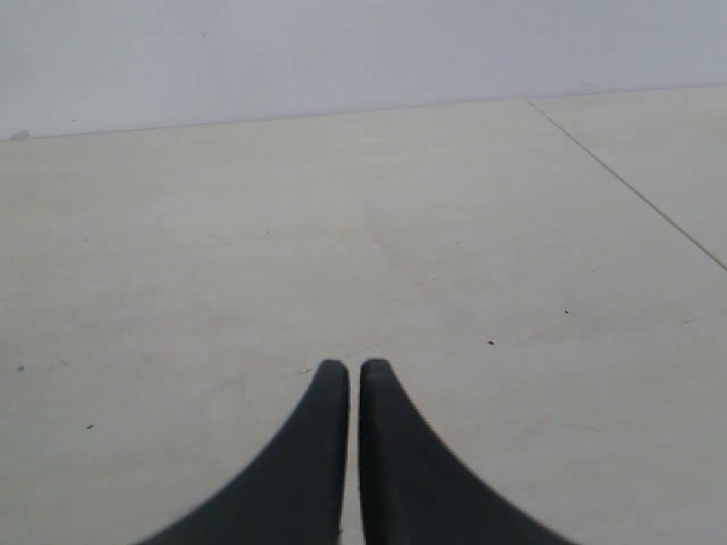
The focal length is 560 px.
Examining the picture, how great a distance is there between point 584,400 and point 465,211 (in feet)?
0.689

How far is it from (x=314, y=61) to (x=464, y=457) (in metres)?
0.478

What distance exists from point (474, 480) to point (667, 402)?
0.294m

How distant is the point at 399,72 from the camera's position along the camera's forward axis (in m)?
0.656

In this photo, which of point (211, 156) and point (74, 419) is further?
point (211, 156)

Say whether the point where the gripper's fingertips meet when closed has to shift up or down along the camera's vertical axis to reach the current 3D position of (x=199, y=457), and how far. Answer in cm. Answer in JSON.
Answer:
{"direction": "down", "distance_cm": 7.6}

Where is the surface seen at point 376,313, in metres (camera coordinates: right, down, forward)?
(0.010, 0.044, 0.380)

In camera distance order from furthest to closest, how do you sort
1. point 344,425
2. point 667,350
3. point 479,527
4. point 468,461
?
1. point 667,350
2. point 468,461
3. point 344,425
4. point 479,527

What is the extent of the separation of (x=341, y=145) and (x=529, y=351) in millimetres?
333

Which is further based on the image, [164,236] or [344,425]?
[164,236]

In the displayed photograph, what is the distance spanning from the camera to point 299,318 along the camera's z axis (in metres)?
0.379

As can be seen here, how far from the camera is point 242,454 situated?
29.4 cm

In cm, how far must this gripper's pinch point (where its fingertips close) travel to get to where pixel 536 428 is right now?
21.6

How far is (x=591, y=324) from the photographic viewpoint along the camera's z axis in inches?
14.56

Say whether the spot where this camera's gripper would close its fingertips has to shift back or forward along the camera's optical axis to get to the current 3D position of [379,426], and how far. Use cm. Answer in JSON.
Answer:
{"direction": "back", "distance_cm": 3.2}

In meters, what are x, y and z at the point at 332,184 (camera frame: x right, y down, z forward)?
(-0.028, -0.062, 0.533)

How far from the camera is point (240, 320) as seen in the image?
1.239ft

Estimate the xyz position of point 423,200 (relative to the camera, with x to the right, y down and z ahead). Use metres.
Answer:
(0.056, -0.044, 0.506)

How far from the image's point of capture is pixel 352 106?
0.672 metres

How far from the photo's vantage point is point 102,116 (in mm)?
628

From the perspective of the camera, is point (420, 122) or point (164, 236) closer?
point (164, 236)

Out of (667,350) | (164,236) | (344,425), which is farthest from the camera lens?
(164,236)

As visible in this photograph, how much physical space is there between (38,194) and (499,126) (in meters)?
0.480

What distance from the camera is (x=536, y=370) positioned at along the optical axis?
337 mm

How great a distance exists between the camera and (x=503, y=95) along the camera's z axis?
700 mm

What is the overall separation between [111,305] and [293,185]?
0.204 meters

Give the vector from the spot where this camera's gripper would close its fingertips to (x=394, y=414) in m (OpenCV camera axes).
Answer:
(0.006, -0.005, -0.028)
